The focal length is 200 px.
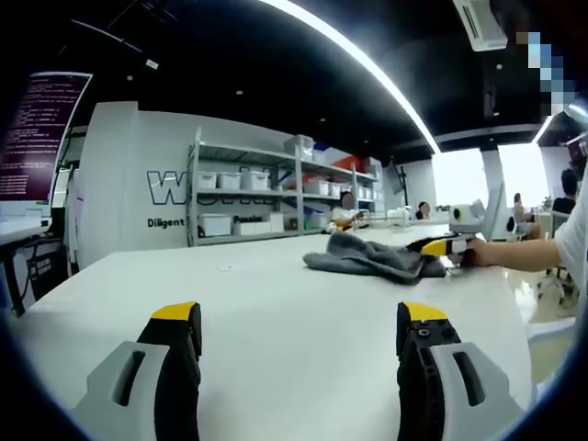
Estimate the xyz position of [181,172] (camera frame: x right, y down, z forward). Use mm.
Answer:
(-1624, -664, 2309)

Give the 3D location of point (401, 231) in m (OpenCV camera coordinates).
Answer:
(0.682, 0.080, 1.163)

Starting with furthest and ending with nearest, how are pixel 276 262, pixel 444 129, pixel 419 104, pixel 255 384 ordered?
1. pixel 444 129
2. pixel 419 104
3. pixel 276 262
4. pixel 255 384

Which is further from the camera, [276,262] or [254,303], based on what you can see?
[276,262]

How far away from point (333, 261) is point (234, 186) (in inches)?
85.99

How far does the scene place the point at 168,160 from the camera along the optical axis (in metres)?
2.176

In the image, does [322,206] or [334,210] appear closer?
[334,210]

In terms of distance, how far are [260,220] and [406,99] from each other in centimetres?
302.6

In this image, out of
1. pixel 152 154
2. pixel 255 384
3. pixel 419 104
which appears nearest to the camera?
pixel 255 384

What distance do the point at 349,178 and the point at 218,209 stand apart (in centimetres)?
309.5

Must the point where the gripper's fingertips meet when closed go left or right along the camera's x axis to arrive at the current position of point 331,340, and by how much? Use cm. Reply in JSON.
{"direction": "right", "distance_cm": 3.6}

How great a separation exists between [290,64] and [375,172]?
12.818 ft

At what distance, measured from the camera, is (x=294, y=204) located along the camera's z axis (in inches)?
137.80

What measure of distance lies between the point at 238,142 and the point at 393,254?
310.4 centimetres

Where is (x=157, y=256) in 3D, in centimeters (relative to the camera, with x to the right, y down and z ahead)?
(-56.9, 14.9, 63.0)

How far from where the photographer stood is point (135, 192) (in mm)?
1851

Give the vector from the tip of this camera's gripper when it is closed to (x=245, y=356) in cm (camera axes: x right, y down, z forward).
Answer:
(-4.6, 7.5, 1.9)

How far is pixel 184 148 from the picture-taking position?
2.327 m

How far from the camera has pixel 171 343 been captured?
6.6 cm

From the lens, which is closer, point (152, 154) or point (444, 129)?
point (152, 154)

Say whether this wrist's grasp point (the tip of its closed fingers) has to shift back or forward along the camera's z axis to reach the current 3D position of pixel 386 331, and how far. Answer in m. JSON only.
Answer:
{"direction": "forward", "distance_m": 0.044}

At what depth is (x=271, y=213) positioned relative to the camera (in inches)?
112.19

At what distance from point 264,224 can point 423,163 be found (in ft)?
17.833

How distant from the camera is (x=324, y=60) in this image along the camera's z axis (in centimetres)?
179.4

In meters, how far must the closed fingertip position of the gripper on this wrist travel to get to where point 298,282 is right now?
0.252

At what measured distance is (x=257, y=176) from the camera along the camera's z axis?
2434 millimetres

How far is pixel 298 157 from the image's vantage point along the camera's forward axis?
281.6cm
